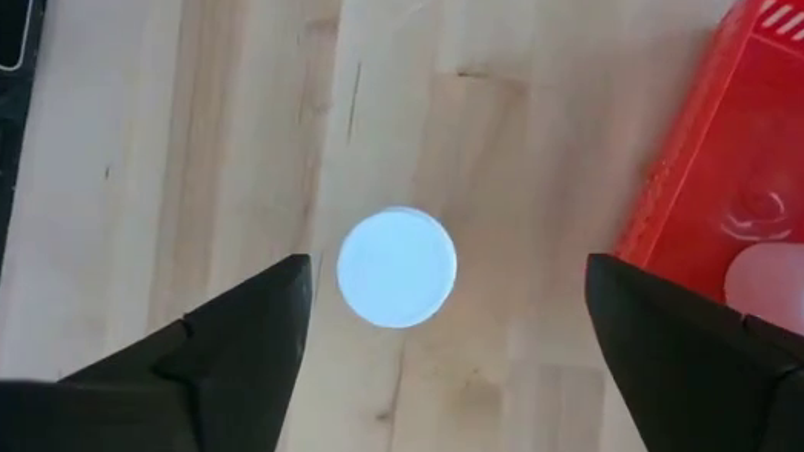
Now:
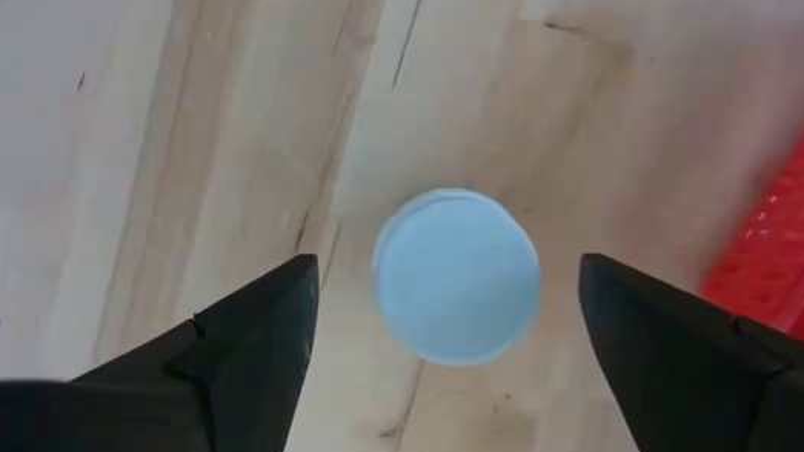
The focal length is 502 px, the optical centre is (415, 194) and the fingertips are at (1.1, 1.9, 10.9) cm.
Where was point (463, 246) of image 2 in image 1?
[398, 244]
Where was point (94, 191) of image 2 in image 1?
[126, 257]
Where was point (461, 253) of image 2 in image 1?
[398, 250]
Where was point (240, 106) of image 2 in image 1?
[232, 173]
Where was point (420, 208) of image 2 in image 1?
[366, 223]
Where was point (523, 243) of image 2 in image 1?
[444, 243]
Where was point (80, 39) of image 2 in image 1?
[103, 139]
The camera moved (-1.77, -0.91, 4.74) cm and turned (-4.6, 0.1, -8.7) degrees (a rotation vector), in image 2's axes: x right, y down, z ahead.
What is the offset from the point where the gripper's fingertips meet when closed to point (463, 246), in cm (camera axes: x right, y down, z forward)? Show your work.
In image 1: (398, 244)
Lens distortion: small
With the camera's turn undone = (398, 244) rotated by (4.6, -0.1, 8.7) degrees = (393, 200)
Shift in x = 393 − 463 = -70 px
Pixels from centre = 393 − 415 = -22 px
Depth = (focal length × move right − pixels from centre × move ahead) / shift = (502 × (-1.77) − (-22) × 4.74) / (-70) = (-888.54 − (-104.28)) / (-70) = -784.26 / (-70) = 11.2 cm
Right of the camera = (x − centre x) × depth / focal length = (463 − 415) × 11.2 / 502 = 1.1 cm
Down from the camera = (y − centre y) × depth / focal length = (246 − 194) × 11.2 / 502 = 1.2 cm
Offset = (right, down, depth) − fingertips = (1.1, 1.2, 11.2) − (1.1, 1.9, 10.9) = (0.0, -0.7, 0.3) cm
Would closing now pinch that exact spot? maybe
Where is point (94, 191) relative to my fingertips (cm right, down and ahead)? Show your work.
In image 1: (126, 257)
Lens distortion: small
With the camera's turn undone = (126, 257) rotated by (4.6, -0.1, 8.7) degrees = (123, 172)
Shift in x = 123 − 94 = 29 px
Pixels from centre = 123 − 415 = -292 px
Depth = (focal length × move right − pixels from centre × move ahead) / shift = (502 × (-1.77) − (-292) × 4.74) / 29 = (-888.54 − (-1384.08)) / 29 = 495.54 / 29 = 17.1 cm
Right of the camera = (x − centre x) × depth / focal length = (94 − 415) × 17.1 / 502 = -10.9 cm
Down from the camera = (y − centre y) × depth / focal length = (191 − 194) × 17.1 / 502 = -0.1 cm
Offset = (right, down, depth) − fingertips = (-10.9, -0.1, 17.1) − (1.1, 1.9, 10.9) = (-12.0, -2.0, 6.2) cm
Would closing now pinch that exact spot? no
